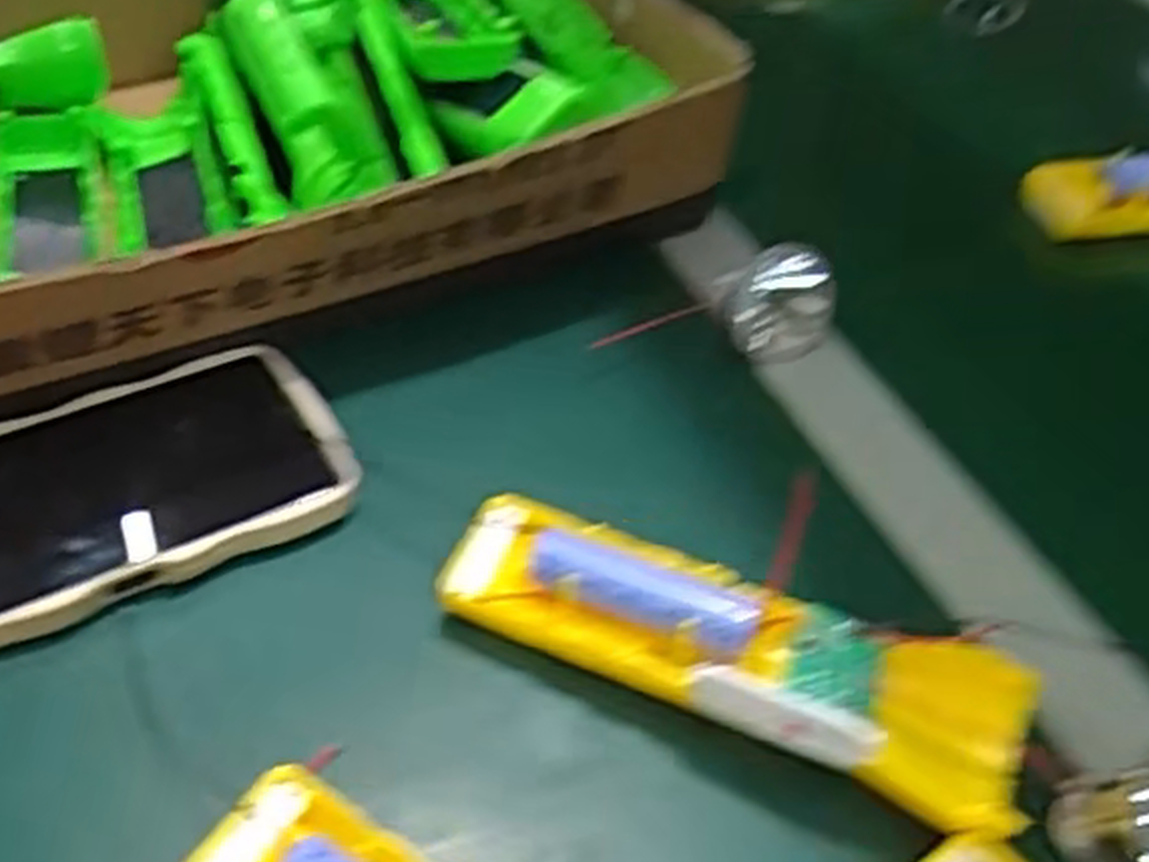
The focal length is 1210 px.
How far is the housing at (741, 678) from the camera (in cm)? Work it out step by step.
Endpoints: (468, 523), (1021, 769)
Actual size ~ 17.5 cm
Apparent size = sqrt((1021 - 468)**2 + (769 - 523)**2) = 605 px
Distance from the camera = focal length * actual size / apparent size = 1210 * 17.5 / 605 = 35.0 cm
